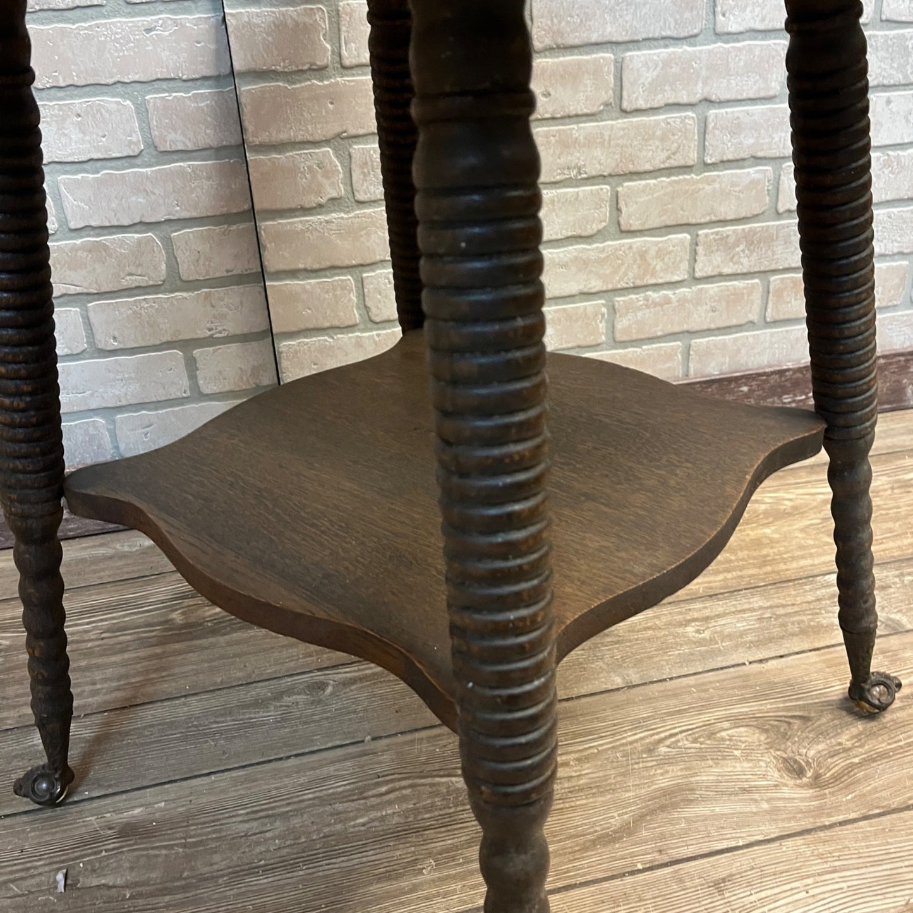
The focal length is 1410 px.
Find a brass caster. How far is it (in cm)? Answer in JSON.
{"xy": [44, 785], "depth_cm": 96.2}
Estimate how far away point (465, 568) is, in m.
0.671
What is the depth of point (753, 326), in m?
1.378
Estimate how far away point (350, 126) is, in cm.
119.5
